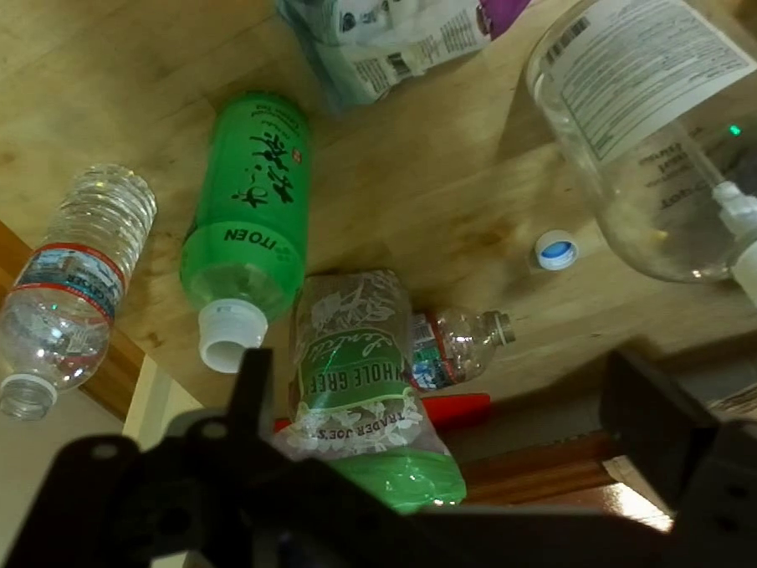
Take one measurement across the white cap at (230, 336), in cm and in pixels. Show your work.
Physical span ≈ 2.7 cm
Edges: (201, 336), (263, 336)
Span in pixels = 263 - 201 = 62 px
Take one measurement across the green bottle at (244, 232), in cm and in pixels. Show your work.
Physical span ≈ 5.7 cm
Edges: (191, 227), (306, 239)
Span in pixels = sqrt((306 - 191)^2 + (239 - 227)^2) = 116 px
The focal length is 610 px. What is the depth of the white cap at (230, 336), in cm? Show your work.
Depth = focal length * physical span / span in pixels = 610 * 2.7 / 62 = 26.6 cm
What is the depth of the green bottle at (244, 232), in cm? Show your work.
Depth = focal length * physical span / span in pixels = 610 * 5.7 / 116 = 30.0 cm
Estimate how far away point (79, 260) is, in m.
0.365
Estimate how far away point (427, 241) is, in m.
0.490
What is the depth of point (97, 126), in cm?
42.3
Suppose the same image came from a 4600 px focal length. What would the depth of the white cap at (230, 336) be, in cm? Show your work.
Depth = focal length * physical span / span in pixels = 4600 * 2.7 / 62 = 200.3 cm
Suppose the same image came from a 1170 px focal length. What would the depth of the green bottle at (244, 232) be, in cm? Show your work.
Depth = focal length * physical span / span in pixels = 1170 * 5.7 / 116 = 57.5 cm
